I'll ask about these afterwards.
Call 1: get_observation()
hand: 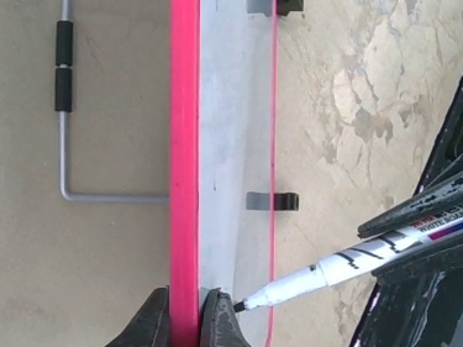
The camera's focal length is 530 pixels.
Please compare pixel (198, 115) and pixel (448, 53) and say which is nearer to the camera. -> pixel (198, 115)
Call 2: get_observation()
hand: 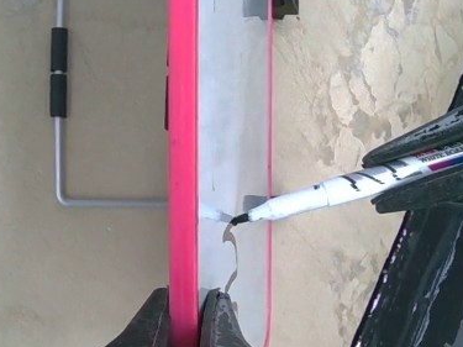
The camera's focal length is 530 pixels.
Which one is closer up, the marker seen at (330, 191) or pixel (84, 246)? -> the marker seen at (330, 191)
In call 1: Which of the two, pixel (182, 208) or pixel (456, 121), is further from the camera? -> pixel (456, 121)
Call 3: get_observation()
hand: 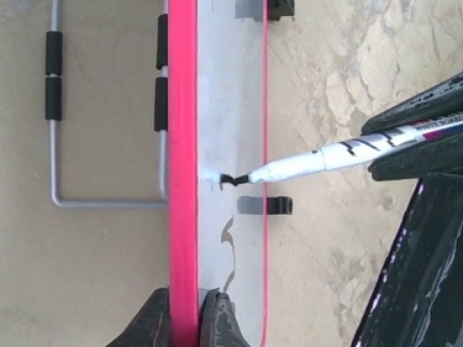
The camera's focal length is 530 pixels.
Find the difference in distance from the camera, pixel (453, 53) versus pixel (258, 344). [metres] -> 0.123 m
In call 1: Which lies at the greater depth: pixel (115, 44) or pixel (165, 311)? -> pixel (115, 44)
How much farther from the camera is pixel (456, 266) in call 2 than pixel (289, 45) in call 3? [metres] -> 0.080 m
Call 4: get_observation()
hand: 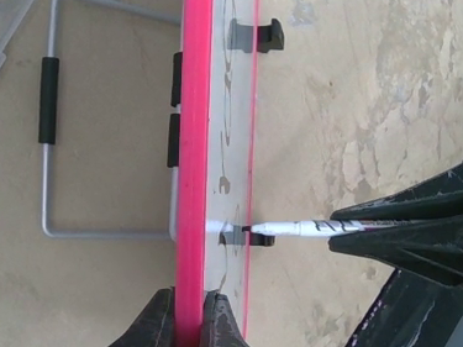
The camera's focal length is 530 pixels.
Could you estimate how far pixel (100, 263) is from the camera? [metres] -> 0.348 m
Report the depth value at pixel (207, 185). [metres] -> 0.117 m
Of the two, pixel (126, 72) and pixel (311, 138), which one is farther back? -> pixel (311, 138)
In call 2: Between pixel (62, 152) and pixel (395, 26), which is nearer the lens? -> pixel (62, 152)
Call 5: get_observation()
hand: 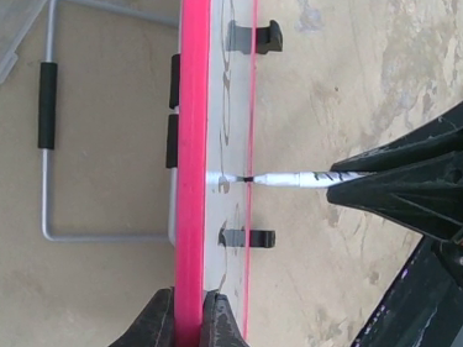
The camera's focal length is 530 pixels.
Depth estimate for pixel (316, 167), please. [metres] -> 0.459 m
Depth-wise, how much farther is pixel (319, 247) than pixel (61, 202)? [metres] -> 0.126 m
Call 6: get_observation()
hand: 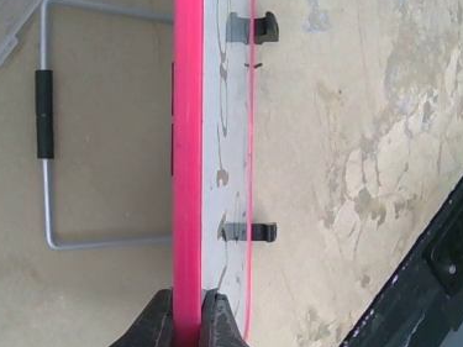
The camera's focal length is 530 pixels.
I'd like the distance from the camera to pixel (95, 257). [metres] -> 0.345 m
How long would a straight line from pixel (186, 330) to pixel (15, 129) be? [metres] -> 0.245 m
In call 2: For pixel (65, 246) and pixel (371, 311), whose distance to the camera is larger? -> pixel (371, 311)
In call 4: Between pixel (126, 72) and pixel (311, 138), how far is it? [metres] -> 0.173 m
